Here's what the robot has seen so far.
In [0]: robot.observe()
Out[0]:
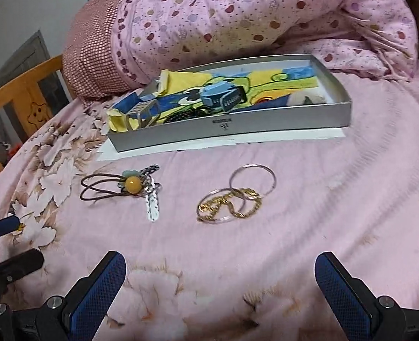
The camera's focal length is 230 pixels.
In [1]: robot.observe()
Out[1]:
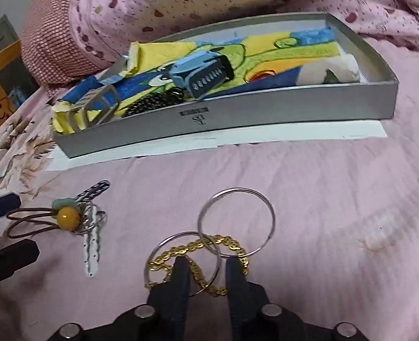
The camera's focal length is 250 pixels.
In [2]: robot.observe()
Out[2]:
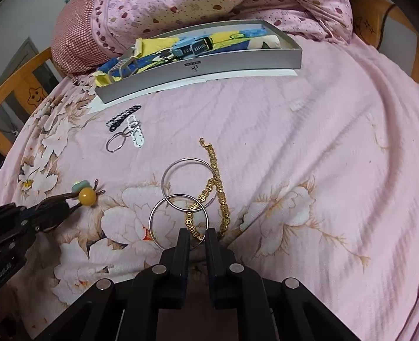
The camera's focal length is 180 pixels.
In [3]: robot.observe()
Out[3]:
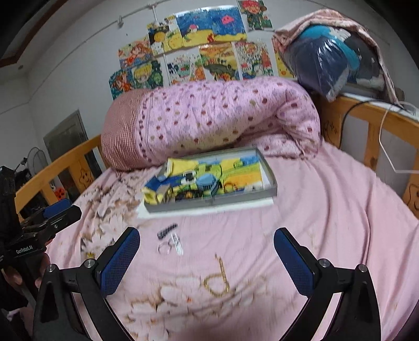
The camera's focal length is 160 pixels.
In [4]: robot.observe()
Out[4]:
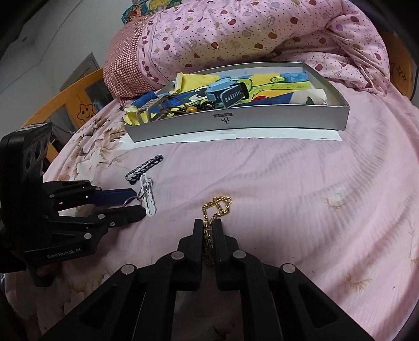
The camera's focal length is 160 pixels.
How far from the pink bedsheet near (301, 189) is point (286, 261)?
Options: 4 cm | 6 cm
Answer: 6 cm
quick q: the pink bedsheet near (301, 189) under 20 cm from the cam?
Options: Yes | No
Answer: Yes
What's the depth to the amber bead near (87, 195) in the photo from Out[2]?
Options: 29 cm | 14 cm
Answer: 14 cm
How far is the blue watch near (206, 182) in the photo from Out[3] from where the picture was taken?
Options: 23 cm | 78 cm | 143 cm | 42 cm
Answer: 42 cm
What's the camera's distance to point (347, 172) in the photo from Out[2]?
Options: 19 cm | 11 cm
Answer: 11 cm
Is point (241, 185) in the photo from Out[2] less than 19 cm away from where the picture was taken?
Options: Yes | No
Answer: Yes
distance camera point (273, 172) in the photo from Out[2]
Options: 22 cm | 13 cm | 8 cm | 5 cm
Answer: 13 cm
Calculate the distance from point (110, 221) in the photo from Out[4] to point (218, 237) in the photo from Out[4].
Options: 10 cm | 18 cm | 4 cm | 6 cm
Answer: 10 cm
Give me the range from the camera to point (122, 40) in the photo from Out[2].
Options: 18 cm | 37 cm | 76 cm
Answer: 37 cm
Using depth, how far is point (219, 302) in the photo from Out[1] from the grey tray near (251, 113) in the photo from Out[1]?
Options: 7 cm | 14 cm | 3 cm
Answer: 14 cm
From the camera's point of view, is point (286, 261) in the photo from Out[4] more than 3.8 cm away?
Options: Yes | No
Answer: Yes
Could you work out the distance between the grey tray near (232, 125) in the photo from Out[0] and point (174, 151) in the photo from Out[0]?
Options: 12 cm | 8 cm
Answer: 8 cm
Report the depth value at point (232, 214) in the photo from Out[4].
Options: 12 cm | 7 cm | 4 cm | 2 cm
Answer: 12 cm
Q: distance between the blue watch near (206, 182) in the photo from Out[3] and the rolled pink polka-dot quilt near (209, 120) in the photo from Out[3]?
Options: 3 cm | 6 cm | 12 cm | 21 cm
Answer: 21 cm
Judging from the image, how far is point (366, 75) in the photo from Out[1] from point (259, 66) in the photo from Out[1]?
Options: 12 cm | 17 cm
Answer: 12 cm
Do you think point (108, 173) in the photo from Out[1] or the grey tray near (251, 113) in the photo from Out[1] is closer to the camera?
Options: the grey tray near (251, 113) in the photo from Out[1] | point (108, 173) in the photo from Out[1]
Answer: the grey tray near (251, 113) in the photo from Out[1]
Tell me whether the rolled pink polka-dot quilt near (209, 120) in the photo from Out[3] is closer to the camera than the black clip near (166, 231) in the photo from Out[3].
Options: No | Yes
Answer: No
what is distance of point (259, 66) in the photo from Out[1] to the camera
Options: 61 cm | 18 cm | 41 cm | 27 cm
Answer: 27 cm
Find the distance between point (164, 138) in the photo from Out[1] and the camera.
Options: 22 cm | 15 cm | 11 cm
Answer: 22 cm
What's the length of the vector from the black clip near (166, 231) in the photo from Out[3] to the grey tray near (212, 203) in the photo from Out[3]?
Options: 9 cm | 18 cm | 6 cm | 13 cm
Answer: 13 cm
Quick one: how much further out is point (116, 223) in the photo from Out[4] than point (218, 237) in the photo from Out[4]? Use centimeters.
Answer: 4 cm
